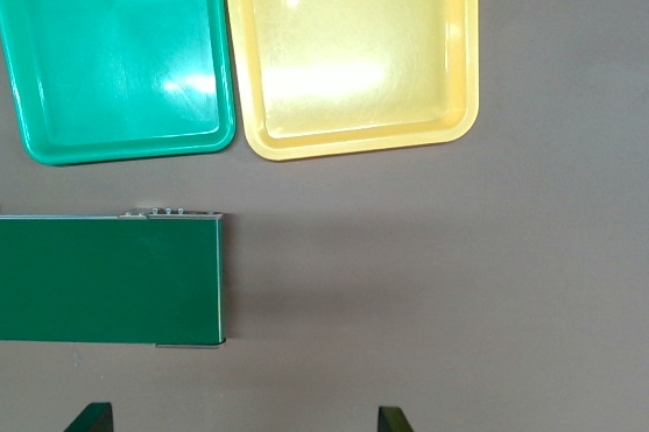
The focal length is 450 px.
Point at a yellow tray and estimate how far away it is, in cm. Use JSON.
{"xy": [354, 62], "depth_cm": 51.8}
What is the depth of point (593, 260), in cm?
56.5
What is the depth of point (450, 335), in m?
0.596
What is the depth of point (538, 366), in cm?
60.3
